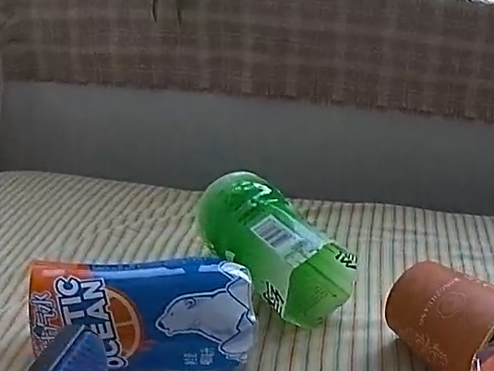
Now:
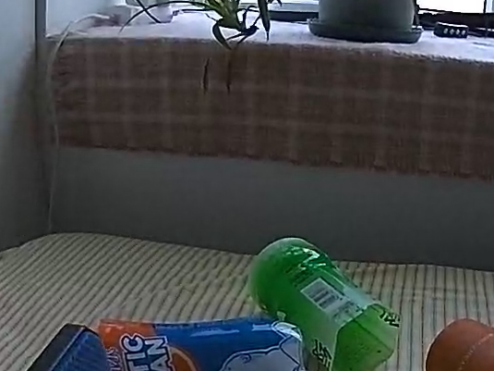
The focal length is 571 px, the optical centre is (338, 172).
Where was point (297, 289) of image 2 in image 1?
[247, 226]
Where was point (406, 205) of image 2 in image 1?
[364, 142]
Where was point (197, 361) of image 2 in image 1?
[137, 305]
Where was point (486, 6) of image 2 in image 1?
out of view
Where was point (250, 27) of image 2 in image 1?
out of view
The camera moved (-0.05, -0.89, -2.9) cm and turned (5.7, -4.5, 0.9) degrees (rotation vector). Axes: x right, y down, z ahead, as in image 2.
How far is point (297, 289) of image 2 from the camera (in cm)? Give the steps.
Same point in image 1: (247, 226)
Lens distortion: small
Without the rotation = (247, 226) rotated by (-5.7, 4.5, -0.9) degrees = (293, 284)
Parallax in y = 284 - 289 = -5 px, too small to triangulate
Depth by eye ≈ 39.1 cm
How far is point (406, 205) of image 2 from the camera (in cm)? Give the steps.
Same point in image 1: (364, 142)
Lens distortion: small
Without the rotation = (364, 142) rotated by (-5.7, 4.5, -0.9) degrees = (409, 198)
Parallax in y = 198 - 205 = -7 px, too small to triangulate
Depth by eye ≈ 63.0 cm
